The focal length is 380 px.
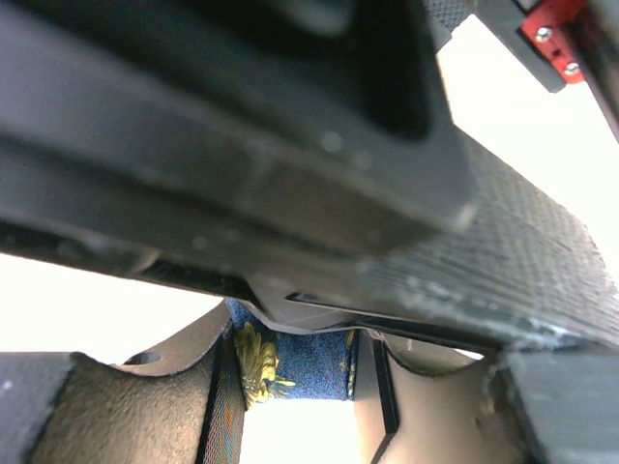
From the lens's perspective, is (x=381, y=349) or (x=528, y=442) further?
(x=381, y=349)

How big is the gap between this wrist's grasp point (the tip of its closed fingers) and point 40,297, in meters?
0.112

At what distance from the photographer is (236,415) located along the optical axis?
0.072 meters

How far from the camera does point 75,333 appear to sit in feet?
0.546

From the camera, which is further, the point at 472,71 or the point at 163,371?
the point at 472,71

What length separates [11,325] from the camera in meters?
0.164

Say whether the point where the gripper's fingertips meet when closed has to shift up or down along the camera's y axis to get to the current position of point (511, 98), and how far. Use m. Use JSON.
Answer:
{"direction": "up", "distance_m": 0.067}

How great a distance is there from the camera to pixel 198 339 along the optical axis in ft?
0.275

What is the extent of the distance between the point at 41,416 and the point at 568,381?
4.4 centimetres

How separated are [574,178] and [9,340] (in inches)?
9.67

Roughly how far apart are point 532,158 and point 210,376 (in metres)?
0.141

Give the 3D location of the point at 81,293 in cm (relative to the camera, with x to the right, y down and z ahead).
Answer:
(-9.7, 2.5, 15.9)

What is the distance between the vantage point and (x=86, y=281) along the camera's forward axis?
157 millimetres

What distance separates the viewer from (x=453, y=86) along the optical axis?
5.23 inches

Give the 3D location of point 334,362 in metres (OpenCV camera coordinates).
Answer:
(0.006, 0.034, 0.102)

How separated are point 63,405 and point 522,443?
37 millimetres

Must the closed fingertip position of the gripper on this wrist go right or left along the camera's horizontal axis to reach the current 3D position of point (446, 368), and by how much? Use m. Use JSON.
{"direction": "right", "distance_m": 0.017}

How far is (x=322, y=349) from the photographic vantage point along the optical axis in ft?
0.335

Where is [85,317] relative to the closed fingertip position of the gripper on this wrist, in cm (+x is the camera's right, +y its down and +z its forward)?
(-9.4, 1.8, 1.4)

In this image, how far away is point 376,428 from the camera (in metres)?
0.062

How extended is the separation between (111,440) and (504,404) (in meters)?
0.033

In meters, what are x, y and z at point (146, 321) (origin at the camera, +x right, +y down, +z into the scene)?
(-0.071, 0.038, 0.165)

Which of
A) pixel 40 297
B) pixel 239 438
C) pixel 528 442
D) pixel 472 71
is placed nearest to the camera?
pixel 528 442

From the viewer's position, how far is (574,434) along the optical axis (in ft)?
0.099

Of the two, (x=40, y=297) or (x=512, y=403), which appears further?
(x=40, y=297)

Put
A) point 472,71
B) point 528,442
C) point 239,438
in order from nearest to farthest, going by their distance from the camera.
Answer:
1. point 528,442
2. point 239,438
3. point 472,71
